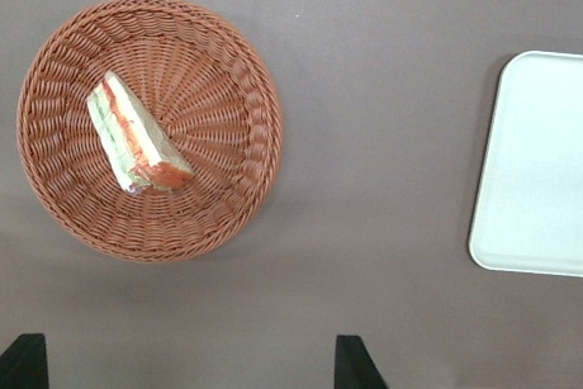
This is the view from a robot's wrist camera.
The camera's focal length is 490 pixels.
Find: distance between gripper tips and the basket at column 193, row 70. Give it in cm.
~44.0 cm
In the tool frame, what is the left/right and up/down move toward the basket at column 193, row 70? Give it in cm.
left by 2.9 cm, up by 11.5 cm
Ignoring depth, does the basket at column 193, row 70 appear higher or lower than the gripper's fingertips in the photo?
higher
